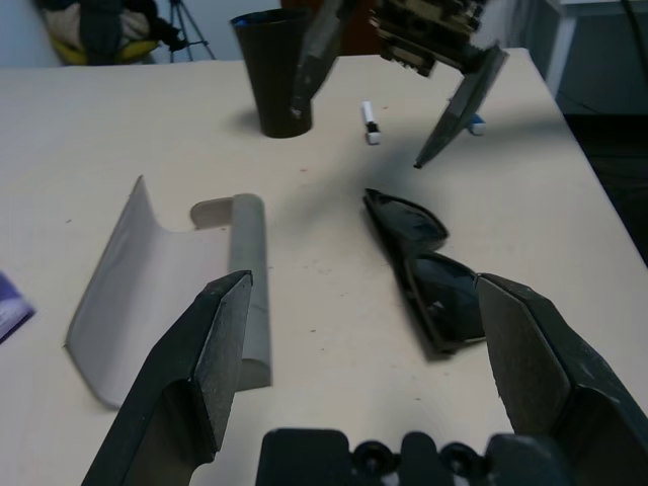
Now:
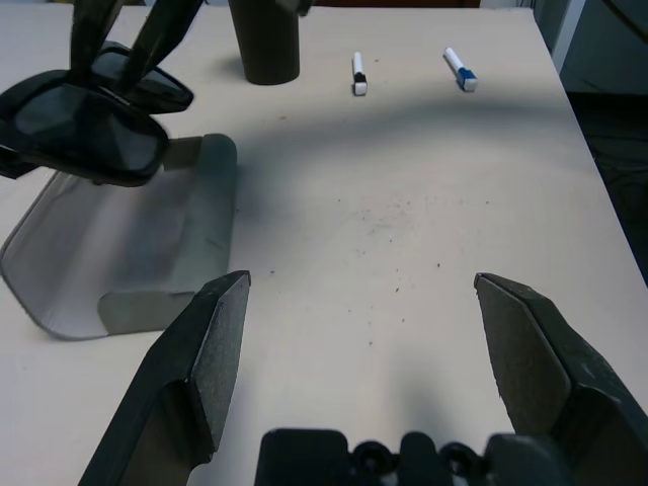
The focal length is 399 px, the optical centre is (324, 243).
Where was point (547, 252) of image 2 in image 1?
[573, 295]
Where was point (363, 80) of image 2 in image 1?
[376, 129]
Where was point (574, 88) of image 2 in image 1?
[571, 111]
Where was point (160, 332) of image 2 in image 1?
hidden
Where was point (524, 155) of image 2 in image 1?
[539, 197]
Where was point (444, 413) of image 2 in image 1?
hidden
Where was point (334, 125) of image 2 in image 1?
[353, 175]
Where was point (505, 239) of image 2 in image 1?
[531, 284]
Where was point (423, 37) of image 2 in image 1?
[427, 83]
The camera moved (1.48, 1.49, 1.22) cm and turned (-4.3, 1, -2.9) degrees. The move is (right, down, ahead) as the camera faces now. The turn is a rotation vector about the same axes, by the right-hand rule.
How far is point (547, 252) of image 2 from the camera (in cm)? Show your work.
In image 1: (573, 295)
Lens distortion: small
Corrected for the turn = (573, 295) rotated by (4.3, -1, 2.9) degrees = (559, 277)
Parallax in y = 277 - 252 = 25 px
Pixels from centre = 277 - 243 = 34 px
Depth = (focal length * move down - pixels from centre * move ahead) / parallax = (399 * 1.49 - 34 * 1.22) / 25 = (594.51 - 41.48) / 25 = 553.03 / 25 = 22.1 cm
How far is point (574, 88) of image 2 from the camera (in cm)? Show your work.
In image 1: (571, 111)
Lens distortion: small
Corrected for the turn = (571, 111) rotated by (4.3, -1, 2.9) degrees = (575, 91)
Parallax in y = 91 - 88 = 3 px, too small to triangulate
Depth ≈ 173.9 cm
